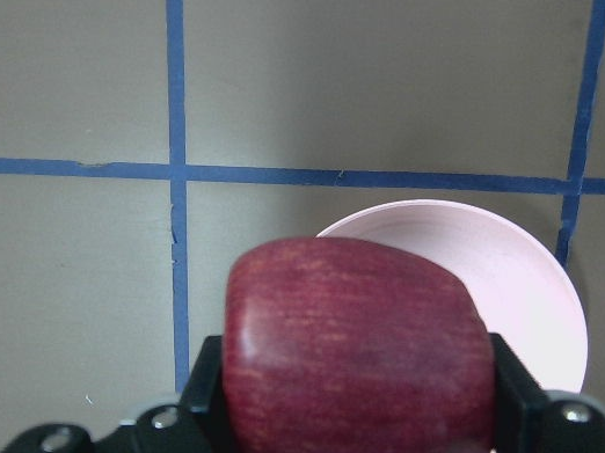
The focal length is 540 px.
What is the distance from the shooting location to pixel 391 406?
11.6 cm

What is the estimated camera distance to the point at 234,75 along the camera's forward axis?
320 mm

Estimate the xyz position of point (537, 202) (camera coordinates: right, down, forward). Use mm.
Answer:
(141, -15, 324)

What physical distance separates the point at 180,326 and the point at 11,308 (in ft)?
0.378

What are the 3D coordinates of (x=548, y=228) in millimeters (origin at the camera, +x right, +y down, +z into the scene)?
(150, 1, 327)

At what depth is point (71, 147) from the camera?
1.106ft

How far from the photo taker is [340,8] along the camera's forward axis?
30.8 cm

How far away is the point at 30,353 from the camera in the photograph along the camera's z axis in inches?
14.68

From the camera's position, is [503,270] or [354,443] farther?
[503,270]

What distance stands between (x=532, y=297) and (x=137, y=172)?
25.3 cm

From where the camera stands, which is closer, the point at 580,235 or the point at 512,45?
the point at 512,45

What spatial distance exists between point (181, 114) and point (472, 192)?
0.595 ft

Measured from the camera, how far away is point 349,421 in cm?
11.4

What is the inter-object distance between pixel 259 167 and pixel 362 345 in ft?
0.737

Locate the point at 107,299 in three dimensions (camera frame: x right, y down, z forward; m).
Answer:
(-0.128, 0.048, 0.359)

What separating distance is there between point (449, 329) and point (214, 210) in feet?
0.766

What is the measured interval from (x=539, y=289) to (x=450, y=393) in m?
0.227

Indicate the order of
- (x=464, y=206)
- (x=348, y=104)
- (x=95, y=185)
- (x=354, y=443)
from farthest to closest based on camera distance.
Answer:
1. (x=95, y=185)
2. (x=348, y=104)
3. (x=464, y=206)
4. (x=354, y=443)

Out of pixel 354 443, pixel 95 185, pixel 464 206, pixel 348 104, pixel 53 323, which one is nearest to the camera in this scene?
pixel 354 443

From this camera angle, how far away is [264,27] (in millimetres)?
313

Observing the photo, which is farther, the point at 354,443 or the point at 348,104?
the point at 348,104

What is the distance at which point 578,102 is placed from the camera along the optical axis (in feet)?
1.015

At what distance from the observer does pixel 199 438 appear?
100 mm
